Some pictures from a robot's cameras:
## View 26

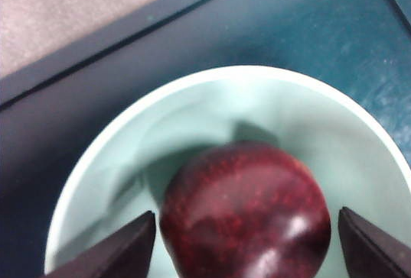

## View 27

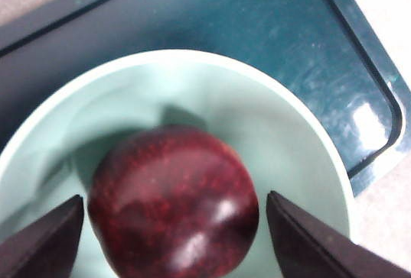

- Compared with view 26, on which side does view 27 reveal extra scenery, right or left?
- right
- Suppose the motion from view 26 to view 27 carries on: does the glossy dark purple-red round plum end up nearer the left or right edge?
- left
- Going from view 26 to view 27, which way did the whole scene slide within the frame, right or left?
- left
